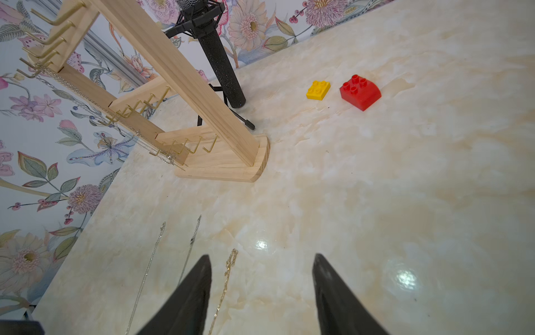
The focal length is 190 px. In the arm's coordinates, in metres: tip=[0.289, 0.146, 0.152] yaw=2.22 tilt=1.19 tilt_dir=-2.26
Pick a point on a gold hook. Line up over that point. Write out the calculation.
Gold hook: pixel (58, 21)
Going straight down, the gripper lands at: (332, 293)
Gap right in the picture ≈ -0.154 m
Gap up in the picture ≈ 0.192 m
Picture right, in the arm's axes = (cos(yaw), sin(yaw)) = (cos(2.22), sin(2.22)) = (-0.605, 0.797)
Picture up, in the arm's axes = (-sin(yaw), cos(yaw)) = (-0.797, -0.605)
Move = gap right × picture right + gap up × picture up = -0.154 × (-0.605, 0.797) + 0.192 × (-0.797, -0.605) = (-0.060, -0.239) m
Target = tip + move = (0.289, 0.146) + (-0.060, -0.239) = (0.229, -0.093) m
Distance to move = √((-0.060)² + (-0.239)²) = 0.246 m
Lined up to begin with (within 0.02 m)? 0.246 ≥ 0.02, so no
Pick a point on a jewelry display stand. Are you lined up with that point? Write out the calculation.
Jewelry display stand: pixel (209, 159)
Going straight down, the gripper lands at: (332, 293)
Gap right in the picture ≈ -0.203 m
Gap up in the picture ≈ 0.228 m
Picture right, in the arm's axes = (cos(yaw), sin(yaw)) = (cos(2.22), sin(2.22)) = (-0.605, 0.797)
Picture up, in the arm's axes = (-sin(yaw), cos(yaw)) = (-0.797, -0.605)
Move = gap right × picture right + gap up × picture up = -0.203 × (-0.605, 0.797) + 0.228 × (-0.797, -0.605) = (-0.059, -0.300) m
Target = tip + move = (0.289, 0.146) + (-0.059, -0.300) = (0.230, -0.154) m
Distance to move = √((-0.059)² + (-0.300)²) = 0.306 m
Lined up (within 0.02 m)? 0.306 ≥ 0.02, so no
